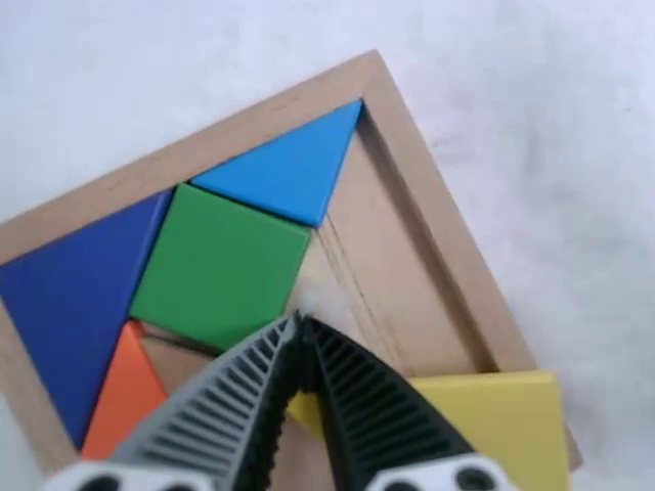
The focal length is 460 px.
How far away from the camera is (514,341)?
0.119m

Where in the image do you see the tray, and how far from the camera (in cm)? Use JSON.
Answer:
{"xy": [436, 210], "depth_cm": 11.9}

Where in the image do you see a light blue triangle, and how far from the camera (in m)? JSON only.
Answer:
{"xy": [287, 169], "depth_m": 0.114}

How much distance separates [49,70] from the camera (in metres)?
0.121

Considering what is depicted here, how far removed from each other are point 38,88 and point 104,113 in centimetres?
1.9

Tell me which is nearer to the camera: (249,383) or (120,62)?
(249,383)

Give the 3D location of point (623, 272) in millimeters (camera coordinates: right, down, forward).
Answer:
(79, 7, 124)

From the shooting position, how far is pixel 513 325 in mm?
119

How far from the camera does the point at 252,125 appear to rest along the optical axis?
115 millimetres

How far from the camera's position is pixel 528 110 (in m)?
0.124

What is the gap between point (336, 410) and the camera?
0.093m

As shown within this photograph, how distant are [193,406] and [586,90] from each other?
4.95 inches

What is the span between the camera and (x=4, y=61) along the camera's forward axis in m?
0.121

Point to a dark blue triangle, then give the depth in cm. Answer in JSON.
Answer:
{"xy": [62, 298], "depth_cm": 11.1}

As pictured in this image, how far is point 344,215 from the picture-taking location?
0.396 feet

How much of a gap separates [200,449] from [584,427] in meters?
0.100

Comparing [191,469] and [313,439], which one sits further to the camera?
[313,439]

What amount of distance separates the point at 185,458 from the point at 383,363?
0.146 ft

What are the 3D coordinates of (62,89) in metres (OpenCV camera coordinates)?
(-0.069, -0.041, 0.121)

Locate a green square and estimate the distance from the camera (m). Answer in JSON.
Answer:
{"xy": [220, 265], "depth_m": 0.113}
